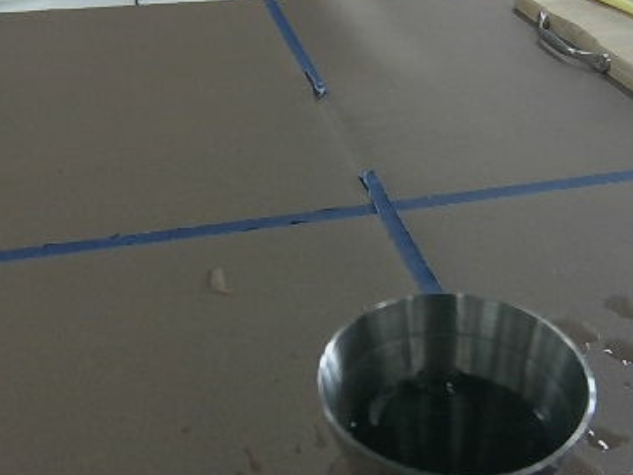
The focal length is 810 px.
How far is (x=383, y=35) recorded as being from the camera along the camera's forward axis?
65.9 centimetres

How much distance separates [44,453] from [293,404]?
8.6 cm

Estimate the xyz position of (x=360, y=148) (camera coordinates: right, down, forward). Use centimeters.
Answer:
(2.7, -5.3, 48.2)

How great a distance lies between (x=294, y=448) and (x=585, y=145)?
0.946 ft

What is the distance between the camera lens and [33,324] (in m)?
0.350

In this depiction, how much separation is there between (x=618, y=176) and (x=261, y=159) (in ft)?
0.671

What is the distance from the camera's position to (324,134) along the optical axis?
1.639ft

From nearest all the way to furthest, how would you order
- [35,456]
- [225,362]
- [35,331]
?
[35,456], [225,362], [35,331]

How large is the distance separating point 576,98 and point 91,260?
339mm

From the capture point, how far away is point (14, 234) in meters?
0.413

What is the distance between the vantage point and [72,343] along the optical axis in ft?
1.113

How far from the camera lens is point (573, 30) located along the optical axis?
0.622m

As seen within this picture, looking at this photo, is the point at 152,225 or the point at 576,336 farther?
the point at 152,225

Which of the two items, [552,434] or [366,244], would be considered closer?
[552,434]

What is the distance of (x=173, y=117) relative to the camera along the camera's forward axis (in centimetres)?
52.7

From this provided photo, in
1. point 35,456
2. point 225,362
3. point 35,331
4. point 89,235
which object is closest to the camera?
point 35,456

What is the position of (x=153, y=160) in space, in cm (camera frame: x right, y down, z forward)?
(-9.3, -4.4, 47.5)

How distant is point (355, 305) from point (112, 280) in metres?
0.111

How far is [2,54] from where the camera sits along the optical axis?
0.630 m

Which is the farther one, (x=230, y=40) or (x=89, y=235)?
(x=230, y=40)

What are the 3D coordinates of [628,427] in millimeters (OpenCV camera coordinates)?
(112, 68, 286)

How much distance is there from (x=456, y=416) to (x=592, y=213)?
280mm

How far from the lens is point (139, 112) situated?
0.536m
